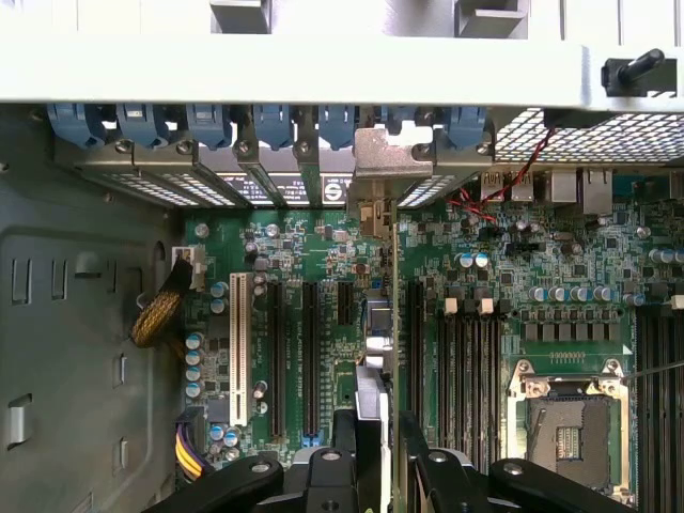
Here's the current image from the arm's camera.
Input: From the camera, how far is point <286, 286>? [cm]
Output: 25.1 cm
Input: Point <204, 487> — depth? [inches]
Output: 3.7 in
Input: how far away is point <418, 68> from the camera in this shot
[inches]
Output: 4.0 in
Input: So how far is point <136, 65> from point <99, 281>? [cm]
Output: 10.5 cm
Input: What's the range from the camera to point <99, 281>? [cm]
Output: 17.2 cm
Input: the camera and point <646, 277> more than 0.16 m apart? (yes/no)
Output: yes
